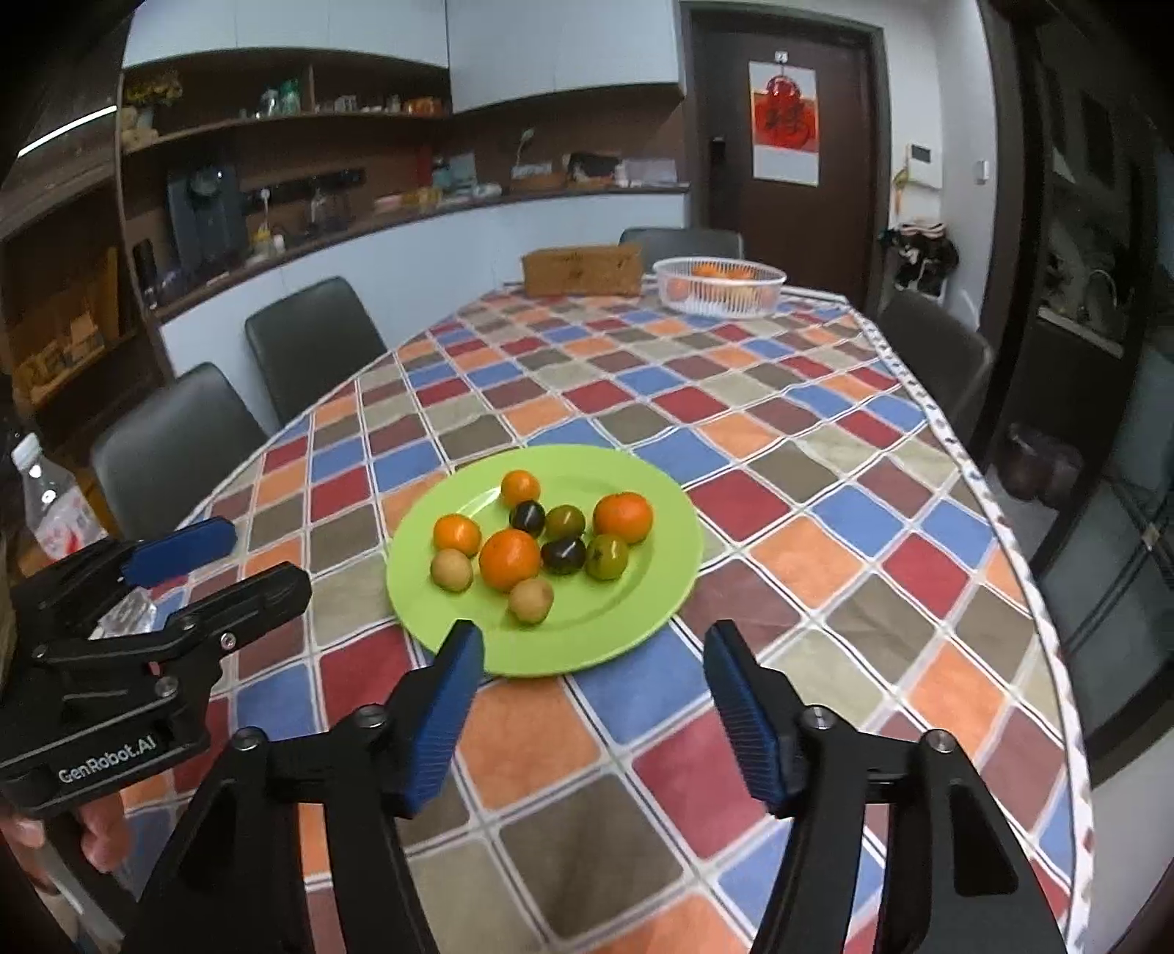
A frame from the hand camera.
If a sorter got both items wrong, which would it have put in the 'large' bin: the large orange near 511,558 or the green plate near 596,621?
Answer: The large orange.
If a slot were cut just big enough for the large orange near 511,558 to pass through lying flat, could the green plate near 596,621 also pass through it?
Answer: No.
